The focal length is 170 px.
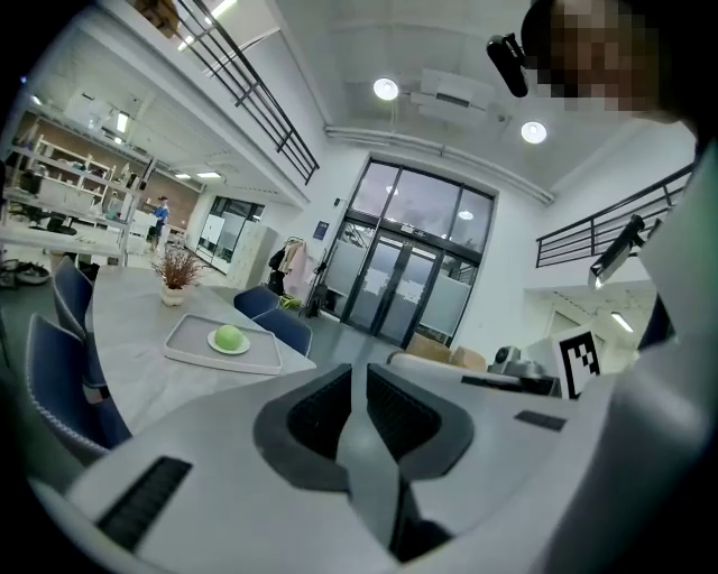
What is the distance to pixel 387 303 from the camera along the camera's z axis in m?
3.896

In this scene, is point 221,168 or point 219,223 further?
point 219,223

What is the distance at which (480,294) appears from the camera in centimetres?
321.3

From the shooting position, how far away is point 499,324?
120.18 inches

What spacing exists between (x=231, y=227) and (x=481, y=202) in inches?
289.48

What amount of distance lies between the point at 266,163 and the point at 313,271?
2.325m

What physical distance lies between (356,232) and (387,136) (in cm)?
256.7

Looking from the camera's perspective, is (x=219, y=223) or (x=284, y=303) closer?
(x=284, y=303)

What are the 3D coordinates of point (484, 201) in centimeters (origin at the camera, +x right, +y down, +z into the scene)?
(323.6, -212.9, 349.1)

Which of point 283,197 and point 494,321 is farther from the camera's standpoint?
point 283,197

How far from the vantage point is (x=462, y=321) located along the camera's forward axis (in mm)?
3377

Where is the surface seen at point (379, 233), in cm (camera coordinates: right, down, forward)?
(54.0, -122.8, 399.2)

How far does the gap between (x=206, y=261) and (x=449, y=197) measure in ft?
24.442

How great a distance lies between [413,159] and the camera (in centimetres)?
357.0

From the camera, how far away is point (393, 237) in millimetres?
3927

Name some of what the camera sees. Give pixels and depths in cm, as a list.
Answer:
- vegetable (228, 335): 47.0 cm

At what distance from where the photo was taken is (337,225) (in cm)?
399.1

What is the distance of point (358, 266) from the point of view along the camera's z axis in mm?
4021
